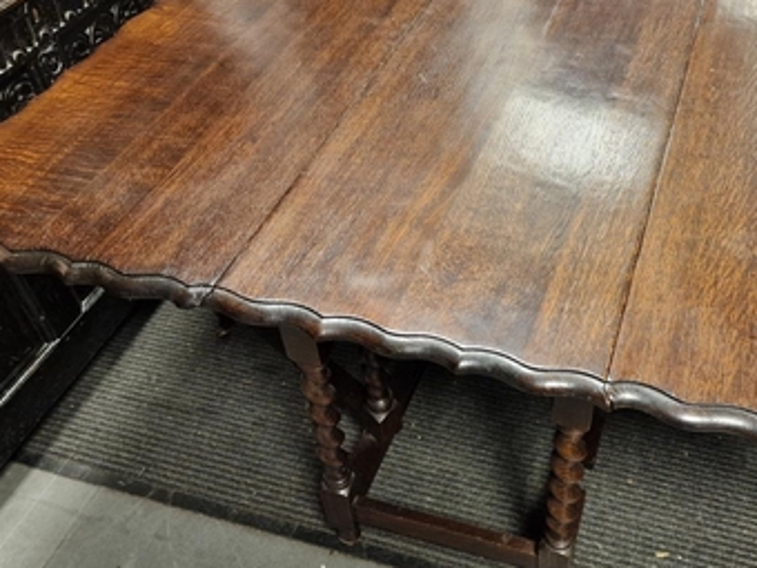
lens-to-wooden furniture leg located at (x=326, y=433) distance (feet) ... 6.6
